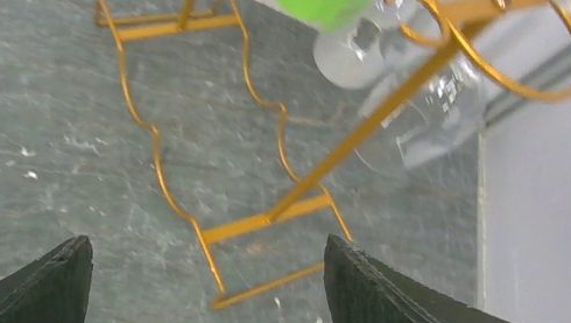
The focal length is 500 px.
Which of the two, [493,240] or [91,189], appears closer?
[91,189]

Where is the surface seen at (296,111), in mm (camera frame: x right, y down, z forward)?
(10, -60, 620)

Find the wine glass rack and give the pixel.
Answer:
(267, 219)

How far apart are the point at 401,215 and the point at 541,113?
0.253 m

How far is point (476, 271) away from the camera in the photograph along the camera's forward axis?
24.61 inches

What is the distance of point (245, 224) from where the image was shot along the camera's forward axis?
467 millimetres

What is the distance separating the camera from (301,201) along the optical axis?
1.824ft

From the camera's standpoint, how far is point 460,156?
2.309 feet

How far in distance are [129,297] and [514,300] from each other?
1.445ft

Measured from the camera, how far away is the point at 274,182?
1.835 feet

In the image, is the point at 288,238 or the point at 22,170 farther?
the point at 288,238

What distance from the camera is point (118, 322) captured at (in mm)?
421

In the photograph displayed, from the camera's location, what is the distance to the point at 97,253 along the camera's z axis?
0.439 meters

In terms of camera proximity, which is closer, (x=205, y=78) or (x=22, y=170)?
(x=22, y=170)

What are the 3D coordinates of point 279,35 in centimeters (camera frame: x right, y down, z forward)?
(-1.1, -16.2, 66.6)

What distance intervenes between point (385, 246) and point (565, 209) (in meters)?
0.208

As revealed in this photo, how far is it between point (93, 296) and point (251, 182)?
0.205 metres

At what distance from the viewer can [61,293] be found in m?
0.110
